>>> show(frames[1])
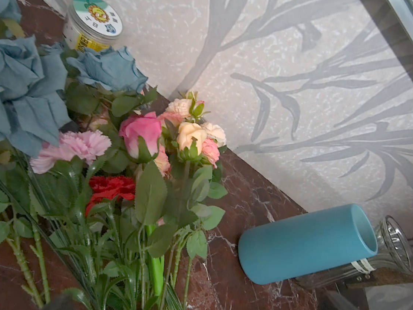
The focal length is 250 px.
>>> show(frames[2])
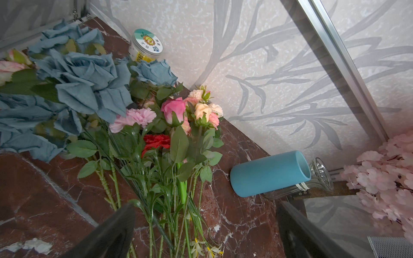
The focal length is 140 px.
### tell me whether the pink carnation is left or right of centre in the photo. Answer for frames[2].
left

